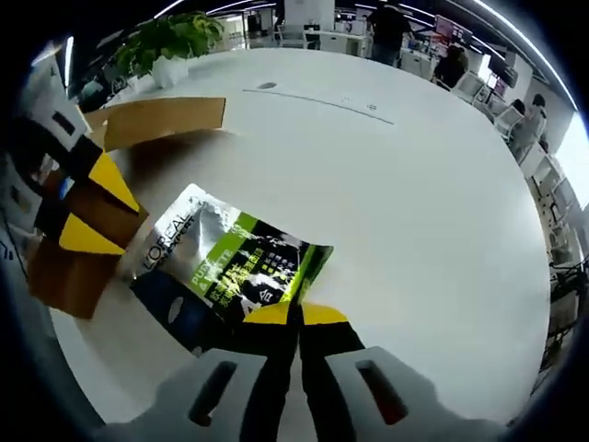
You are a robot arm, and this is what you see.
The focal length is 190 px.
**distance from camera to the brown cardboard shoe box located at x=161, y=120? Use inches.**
about 5.2 in

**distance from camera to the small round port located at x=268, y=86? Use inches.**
about 12.9 in

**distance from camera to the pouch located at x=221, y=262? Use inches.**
about 5.3 in

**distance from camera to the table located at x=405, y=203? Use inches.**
about 6.6 in

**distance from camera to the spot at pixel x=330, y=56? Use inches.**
about 21.1 in

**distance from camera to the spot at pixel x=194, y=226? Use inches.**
about 5.9 in

